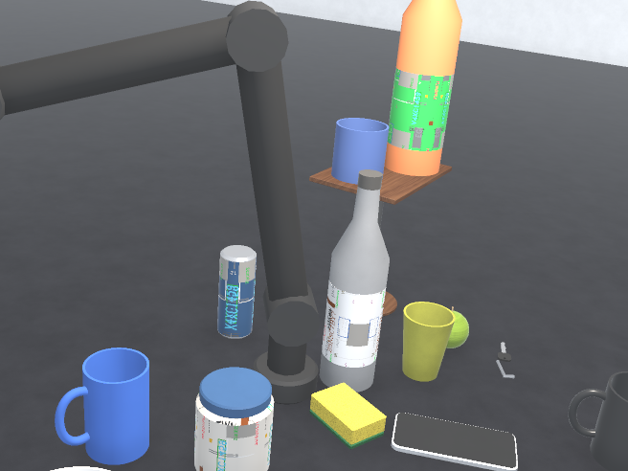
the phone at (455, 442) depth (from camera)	94 cm
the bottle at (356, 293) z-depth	97 cm
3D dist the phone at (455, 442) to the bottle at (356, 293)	22 cm
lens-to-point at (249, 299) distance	111 cm
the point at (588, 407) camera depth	105 cm
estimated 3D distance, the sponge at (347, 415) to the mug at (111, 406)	29 cm
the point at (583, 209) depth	181 cm
